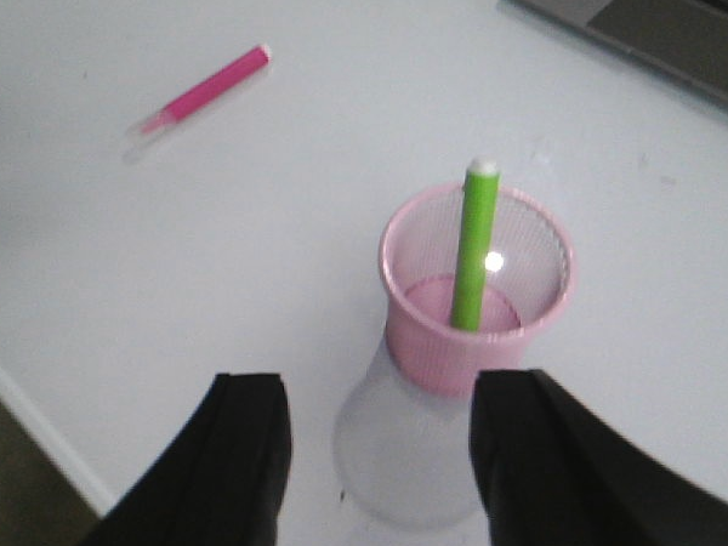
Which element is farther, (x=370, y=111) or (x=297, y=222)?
(x=370, y=111)

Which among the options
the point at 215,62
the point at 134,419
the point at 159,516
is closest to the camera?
the point at 159,516

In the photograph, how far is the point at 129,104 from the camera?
459 millimetres

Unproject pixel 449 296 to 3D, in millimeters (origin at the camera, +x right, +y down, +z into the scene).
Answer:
(52, 14, 365)

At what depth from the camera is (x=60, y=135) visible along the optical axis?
1.460ft

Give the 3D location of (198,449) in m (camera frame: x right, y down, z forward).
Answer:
(-0.024, 0.026, 0.090)

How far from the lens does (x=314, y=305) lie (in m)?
0.373

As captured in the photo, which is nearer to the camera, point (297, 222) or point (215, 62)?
point (297, 222)

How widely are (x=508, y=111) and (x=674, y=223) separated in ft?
0.461

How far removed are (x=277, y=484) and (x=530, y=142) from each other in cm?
38.1

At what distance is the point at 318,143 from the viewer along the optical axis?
0.436 meters

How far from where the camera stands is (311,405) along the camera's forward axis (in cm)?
34.3

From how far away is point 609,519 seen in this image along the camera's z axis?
7.5cm

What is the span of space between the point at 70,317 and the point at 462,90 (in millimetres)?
319

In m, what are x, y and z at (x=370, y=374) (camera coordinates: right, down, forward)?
(0.004, 0.059, 0.351)

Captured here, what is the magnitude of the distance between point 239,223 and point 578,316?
0.742ft

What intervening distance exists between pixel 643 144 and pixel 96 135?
400 mm

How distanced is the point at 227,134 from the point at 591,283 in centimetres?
27.6

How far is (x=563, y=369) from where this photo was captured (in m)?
0.350

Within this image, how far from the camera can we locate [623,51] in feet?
1.532

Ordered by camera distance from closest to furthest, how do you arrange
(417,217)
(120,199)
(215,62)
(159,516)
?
(159,516), (417,217), (120,199), (215,62)

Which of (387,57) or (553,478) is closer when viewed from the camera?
(553,478)

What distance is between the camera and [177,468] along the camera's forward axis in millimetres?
86
